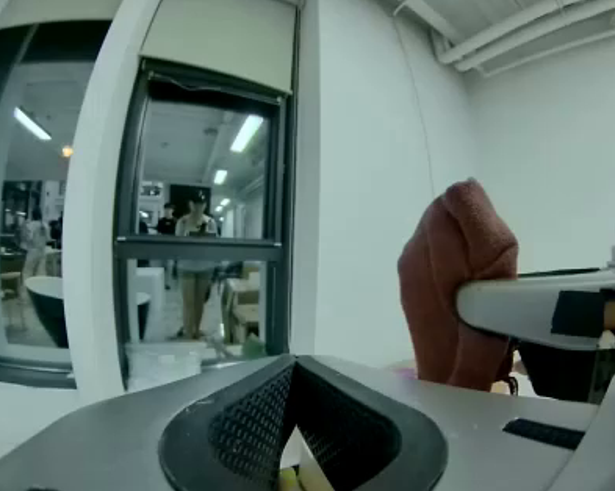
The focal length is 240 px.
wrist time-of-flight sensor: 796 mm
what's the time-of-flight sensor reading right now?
796 mm

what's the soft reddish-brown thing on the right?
a folded cloth, maybe a towel

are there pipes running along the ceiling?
yes, there are white pipes up at the top right.

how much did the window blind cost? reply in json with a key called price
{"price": "can't tell from the photo"}

What's the distance from my viewpoint to the cloth at 453,283 (cm)?
12.5

